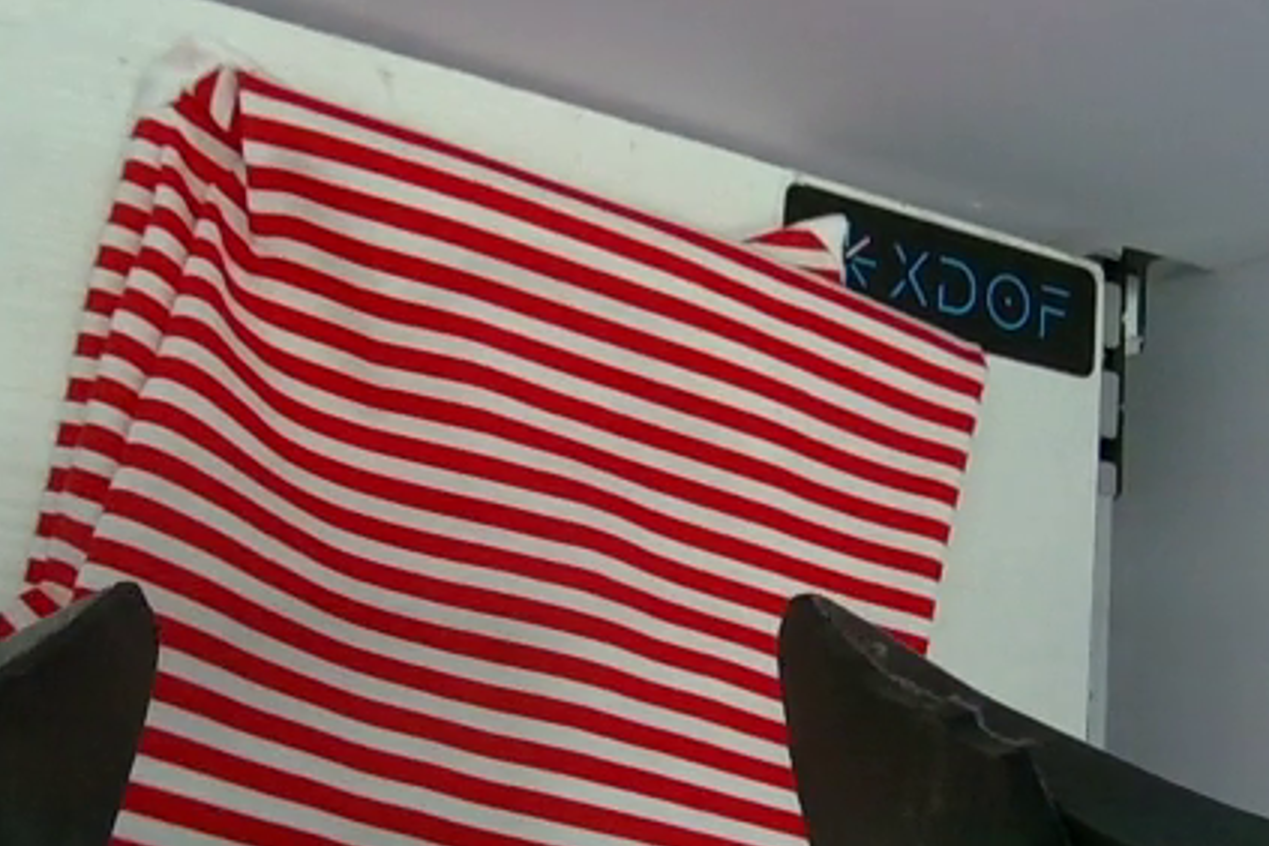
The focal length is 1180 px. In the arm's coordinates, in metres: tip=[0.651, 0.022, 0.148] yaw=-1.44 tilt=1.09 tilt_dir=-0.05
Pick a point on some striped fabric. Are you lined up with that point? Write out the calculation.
Striped fabric: at (466, 457)
Spot straight below the gripper: (308, 651)
Gap right in the picture ≈ 0.035 m
Gap up in the picture ≈ 0.046 m
Picture right, in the arm's axes = (cos(yaw), sin(yaw)) = (cos(-1.44), sin(-1.44)) = (0.130, -0.991)
Picture up, in the arm's axes = (-sin(yaw), cos(yaw)) = (0.991, 0.130)
Move = gap right * picture right + gap up * picture up = 0.035 * (0.130, -0.991) + 0.046 * (0.991, 0.130) = (0.050, -0.029) m
Target = tip + move = (0.651, 0.022) + (0.050, -0.029) = (0.701, -0.007) m
Distance to move = sqrt(0.050^2 + (-0.029)^2) = 0.058 m
Lined up (within 0.02 m)? 0.058 >= 0.02, so no
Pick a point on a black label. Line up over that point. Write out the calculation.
Black label: at (1021, 307)
Spot straight below the gripper: (308, 651)
Gap right in the picture ≈ 0.209 m
Gap up in the picture ≈ 0.106 m
Picture right, in the arm's axes = (cos(yaw), sin(yaw)) = (cos(-1.44), sin(-1.44)) = (0.130, -0.991)
Picture up, in the arm's axes = (-sin(yaw), cos(yaw)) = (0.991, 0.130)
Move = gap right * picture right + gap up * picture up = 0.209 * (0.130, -0.991) + 0.106 * (0.991, 0.130) = (0.132, -0.193) m
Target = tip + move = (0.651, 0.022) + (0.132, -0.193) = (0.783, -0.171) m
Distance to move = sqrt(0.132^2 + (-0.193)^2) = 0.234 m
Lined up to begin with (within 0.02 m)? 0.234 >= 0.02, so no
